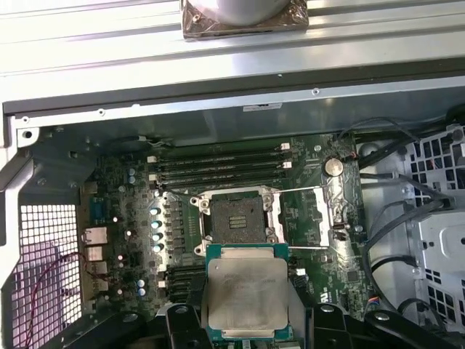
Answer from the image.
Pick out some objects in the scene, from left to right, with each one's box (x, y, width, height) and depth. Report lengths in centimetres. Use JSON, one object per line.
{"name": "red wire", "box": [25, 252, 80, 97], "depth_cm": 21.5}
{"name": "green computer motherboard", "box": [83, 135, 287, 183], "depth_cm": 32.7}
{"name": "black cable", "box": [355, 119, 93, 24], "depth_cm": 31.0}
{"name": "black cable", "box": [360, 173, 88, 27], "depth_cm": 29.0}
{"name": "black cable", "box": [368, 200, 38, 38], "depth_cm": 32.0}
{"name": "black cable", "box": [371, 255, 46, 18], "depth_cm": 32.1}
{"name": "black cable", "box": [397, 298, 50, 34], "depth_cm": 30.2}
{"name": "black cable", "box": [445, 103, 20, 21], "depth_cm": 27.6}

